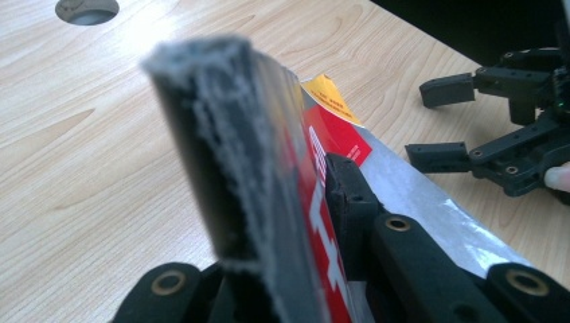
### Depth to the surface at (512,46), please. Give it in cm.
34.9 cm

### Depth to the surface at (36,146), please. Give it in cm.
18.5 cm

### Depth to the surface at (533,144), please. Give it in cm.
17.7 cm

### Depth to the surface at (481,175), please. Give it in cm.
18.9 cm

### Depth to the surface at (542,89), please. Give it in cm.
19.3 cm

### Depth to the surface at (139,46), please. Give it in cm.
24.5 cm

